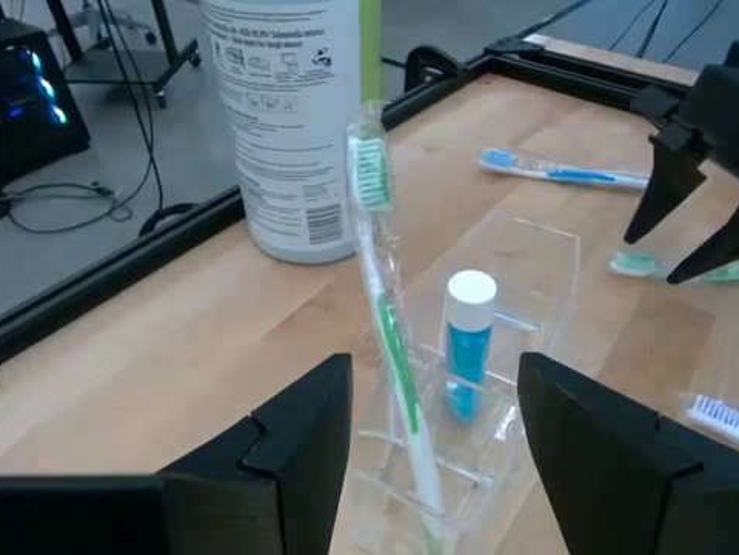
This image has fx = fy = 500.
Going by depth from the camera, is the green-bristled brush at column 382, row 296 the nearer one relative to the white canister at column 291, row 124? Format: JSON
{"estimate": true}
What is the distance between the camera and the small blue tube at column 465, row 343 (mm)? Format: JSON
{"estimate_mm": 239}
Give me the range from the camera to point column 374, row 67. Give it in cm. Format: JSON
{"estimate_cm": 31.1}
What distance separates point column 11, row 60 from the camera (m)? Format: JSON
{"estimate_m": 1.906}
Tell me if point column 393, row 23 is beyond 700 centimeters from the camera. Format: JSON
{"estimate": false}
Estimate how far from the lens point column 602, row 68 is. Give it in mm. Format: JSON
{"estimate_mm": 621}
